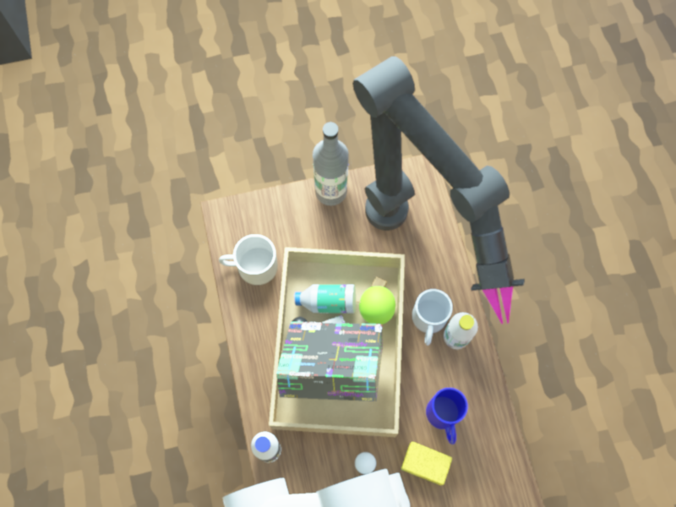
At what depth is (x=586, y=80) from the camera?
2621 mm

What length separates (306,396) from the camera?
1476 mm

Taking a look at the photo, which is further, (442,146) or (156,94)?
(156,94)

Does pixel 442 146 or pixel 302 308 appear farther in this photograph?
pixel 302 308

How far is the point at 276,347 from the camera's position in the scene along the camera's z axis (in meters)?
1.580

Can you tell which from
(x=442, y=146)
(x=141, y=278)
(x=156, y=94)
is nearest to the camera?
(x=442, y=146)

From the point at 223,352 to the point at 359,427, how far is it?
873 mm

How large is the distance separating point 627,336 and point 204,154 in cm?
146.6

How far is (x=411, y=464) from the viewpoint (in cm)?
153.9

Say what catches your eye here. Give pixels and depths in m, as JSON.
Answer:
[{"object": "box", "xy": [330, 362], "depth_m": 1.471}, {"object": "bottle", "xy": [330, 167], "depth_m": 1.581}]

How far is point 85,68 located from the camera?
2.625m

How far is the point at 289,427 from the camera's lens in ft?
5.047

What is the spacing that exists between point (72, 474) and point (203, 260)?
734mm

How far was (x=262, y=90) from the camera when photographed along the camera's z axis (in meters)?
2.601

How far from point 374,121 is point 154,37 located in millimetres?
1549

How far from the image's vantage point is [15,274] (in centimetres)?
238.4

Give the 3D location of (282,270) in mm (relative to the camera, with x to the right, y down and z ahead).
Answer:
(-125, 39, 1713)

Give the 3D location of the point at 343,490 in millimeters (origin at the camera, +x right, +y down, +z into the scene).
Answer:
(7, 296, 948)
